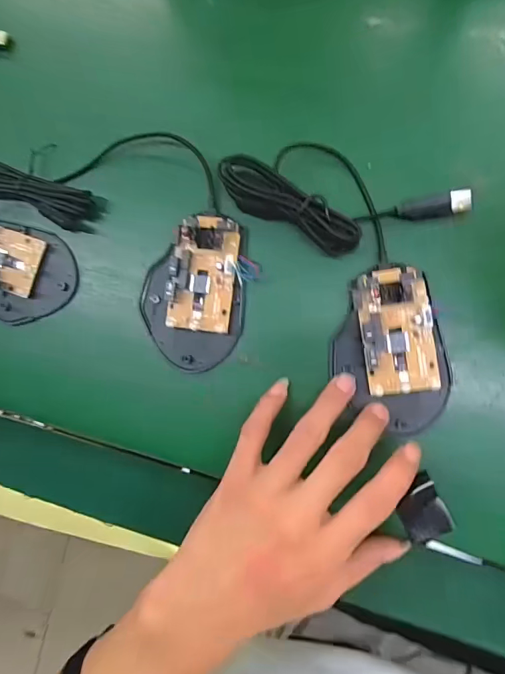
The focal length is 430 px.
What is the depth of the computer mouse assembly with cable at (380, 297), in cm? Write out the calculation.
Opposite edges: (285, 145), (441, 415)
Physical size ≈ 20.3 cm
Size in the image = sqrt((441 - 285)^2 + (415 - 145)^2) = 312 px
Depth = focal length * physical size / size in the image = 430 * 20.3 / 312 = 28.0 cm
